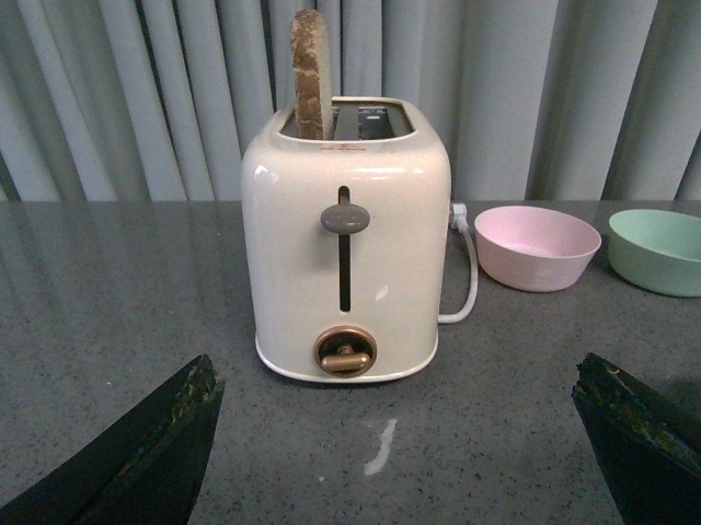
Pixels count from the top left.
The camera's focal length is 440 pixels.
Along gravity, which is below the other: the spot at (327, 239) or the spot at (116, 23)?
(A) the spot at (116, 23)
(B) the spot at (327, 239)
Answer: (B) the spot at (327, 239)
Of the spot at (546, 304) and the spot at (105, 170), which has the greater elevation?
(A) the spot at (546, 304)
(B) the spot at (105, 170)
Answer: (B) the spot at (105, 170)
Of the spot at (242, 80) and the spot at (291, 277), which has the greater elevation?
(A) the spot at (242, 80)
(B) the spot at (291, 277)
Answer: (A) the spot at (242, 80)
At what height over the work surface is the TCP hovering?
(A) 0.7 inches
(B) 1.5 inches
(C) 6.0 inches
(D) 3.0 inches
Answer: (C) 6.0 inches
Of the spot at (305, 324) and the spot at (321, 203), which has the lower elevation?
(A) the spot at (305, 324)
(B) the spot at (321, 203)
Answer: (A) the spot at (305, 324)
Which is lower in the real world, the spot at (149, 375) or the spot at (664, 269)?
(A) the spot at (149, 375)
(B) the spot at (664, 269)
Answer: (A) the spot at (149, 375)
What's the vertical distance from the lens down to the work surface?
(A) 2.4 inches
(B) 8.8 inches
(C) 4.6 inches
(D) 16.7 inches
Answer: (B) 8.8 inches
